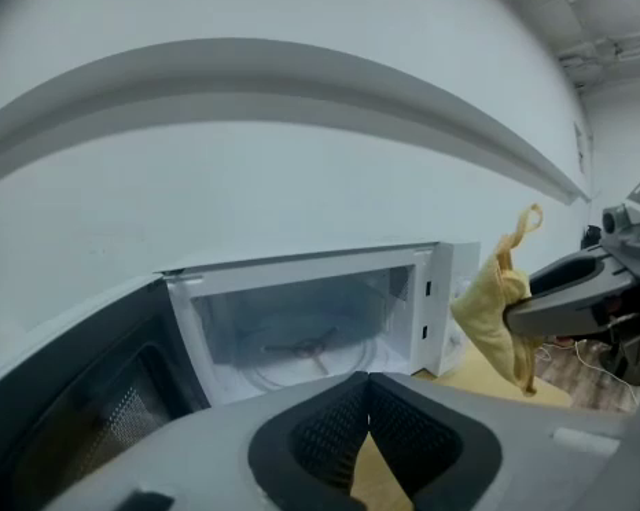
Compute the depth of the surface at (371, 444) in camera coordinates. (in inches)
Somewhere near 8 in.
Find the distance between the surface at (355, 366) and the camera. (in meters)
Looks like 0.31 m.
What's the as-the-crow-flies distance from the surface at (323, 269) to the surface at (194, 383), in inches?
roughly 7 in
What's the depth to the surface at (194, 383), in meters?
About 0.18 m.
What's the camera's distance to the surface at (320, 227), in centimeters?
About 63 cm.
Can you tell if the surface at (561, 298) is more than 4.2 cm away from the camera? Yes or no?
yes
